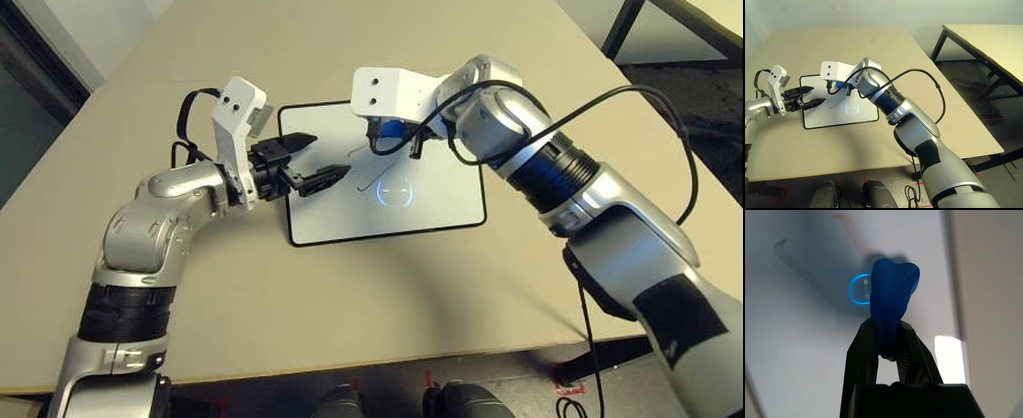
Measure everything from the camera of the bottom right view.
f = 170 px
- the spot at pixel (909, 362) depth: 3.7 in
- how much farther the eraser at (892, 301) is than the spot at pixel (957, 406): 2.5 in
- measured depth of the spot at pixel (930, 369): 3.4 in
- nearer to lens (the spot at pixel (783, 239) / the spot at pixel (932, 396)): The spot at pixel (932, 396)
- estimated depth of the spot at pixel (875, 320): 4.8 in
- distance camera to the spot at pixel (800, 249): 5.7 in
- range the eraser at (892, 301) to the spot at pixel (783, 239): 4.1 in
